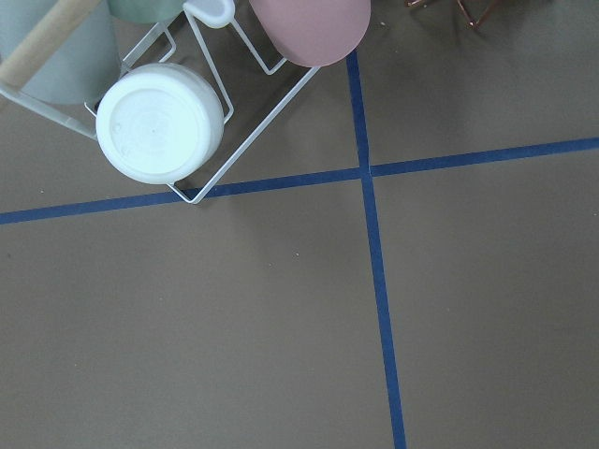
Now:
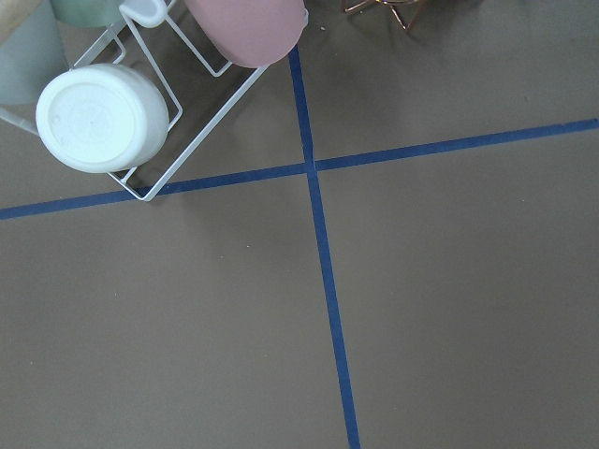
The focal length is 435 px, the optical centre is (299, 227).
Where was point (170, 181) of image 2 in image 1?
[219, 182]
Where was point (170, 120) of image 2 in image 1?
[223, 120]
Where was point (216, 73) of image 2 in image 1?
[270, 70]
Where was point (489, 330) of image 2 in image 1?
[552, 351]
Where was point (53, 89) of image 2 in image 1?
[115, 95]
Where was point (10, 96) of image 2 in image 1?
[63, 97]
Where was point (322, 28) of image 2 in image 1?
[382, 23]
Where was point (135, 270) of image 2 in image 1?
[180, 274]
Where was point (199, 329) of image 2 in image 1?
[245, 337]
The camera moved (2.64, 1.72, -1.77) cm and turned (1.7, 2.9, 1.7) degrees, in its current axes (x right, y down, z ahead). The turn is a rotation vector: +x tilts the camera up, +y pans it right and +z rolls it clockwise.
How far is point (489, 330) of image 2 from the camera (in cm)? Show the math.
Same point in image 1: (552, 351)
Lens distortion: small
Without the rotation = (552, 351) rotated by (-1.7, -2.9, -1.7) degrees = (529, 354)
Shift in x = 529 - 489 = 40 px
Pixels from centre = 529 - 299 = 230 px
Depth = (focal length * move right - pixels from centre * move ahead) / shift = (435 * 2.64 - 230 * (-1.77)) / 40 = (1148.4 - (-407.1)) / 40 = 1555.5 / 40 = 38.9 cm
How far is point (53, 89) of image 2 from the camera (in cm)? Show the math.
Same point in image 1: (115, 95)
Lens distortion: small
Without the rotation = (115, 95) rotated by (-1.7, -2.9, -1.7) degrees = (86, 112)
Shift in x = 86 - 53 = 33 px
Pixels from centre = 86 - 299 = -213 px
Depth = (focal length * move right - pixels from centre * move ahead) / shift = (435 * 2.64 - (-213) * (-1.77)) / 33 = (1148.4 - 377.01) / 33 = 771.39 / 33 = 23.4 cm
